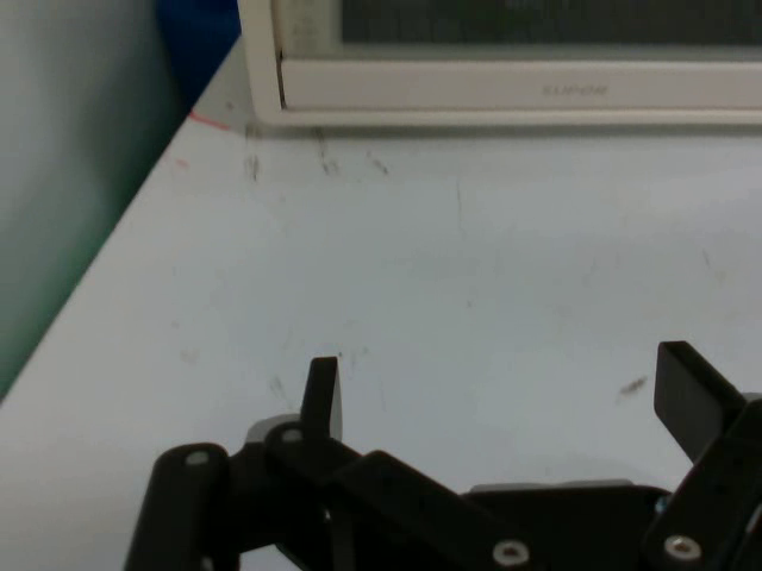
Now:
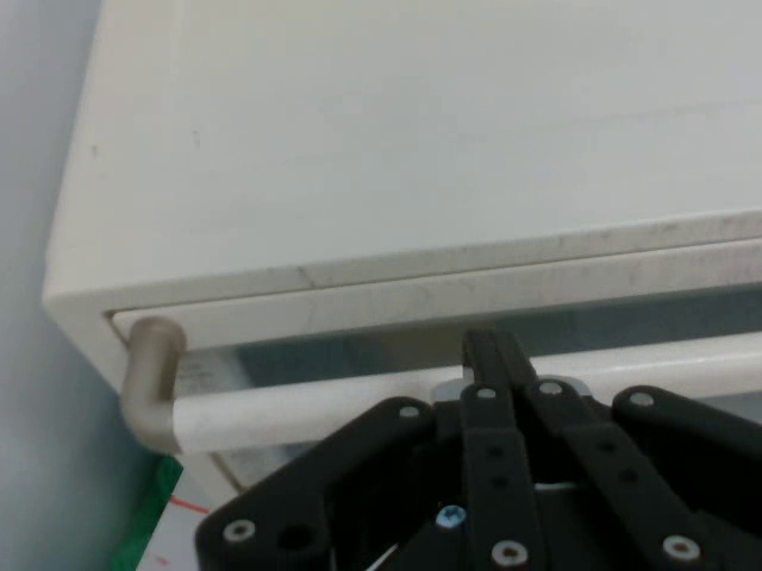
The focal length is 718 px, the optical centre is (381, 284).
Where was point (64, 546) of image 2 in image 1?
[60, 208]
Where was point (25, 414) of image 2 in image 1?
[37, 37]
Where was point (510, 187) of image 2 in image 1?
out of view
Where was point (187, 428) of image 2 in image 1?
out of view
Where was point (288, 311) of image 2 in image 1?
out of view
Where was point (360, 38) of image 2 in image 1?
out of view
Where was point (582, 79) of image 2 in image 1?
out of view
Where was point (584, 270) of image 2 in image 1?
out of view
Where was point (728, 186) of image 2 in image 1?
out of view
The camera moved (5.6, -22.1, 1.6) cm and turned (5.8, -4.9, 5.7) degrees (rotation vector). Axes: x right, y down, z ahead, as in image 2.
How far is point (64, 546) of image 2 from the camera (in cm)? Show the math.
In image 1: (60, 208)
Lens distortion: small
Without the rotation = (60, 208) rotated by (-5.8, 4.9, -5.7) degrees = (130, 310)
Parallax in y = 310 − 546 = -236 px
Pixels from centre = 310 − 284 = 26 px
Depth = (focal length × move down − pixels from centre × move ahead) / parallax = (718 × (-22.1) − 26 × 1.6) / (-236) = (-15867.8 − 41.6) / (-236) = -15909.4 / (-236) = 67.4 cm
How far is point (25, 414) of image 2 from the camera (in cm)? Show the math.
In image 1: (37, 37)
Lens distortion: small
Without the rotation = (37, 37) rotated by (-5.8, 4.9, -5.7) degrees = (100, 153)
Parallax in y = 153 − 414 = -261 px
Pixels from centre = 153 − 284 = -131 px
Depth = (focal length × move down − pixels from centre × move ahead) / parallax = (718 × (-22.1) − (-131) × 1.6) / (-261) = (-15867.8 − (-209.6)) / (-261) = -15658.2 / (-261) = 60.0 cm
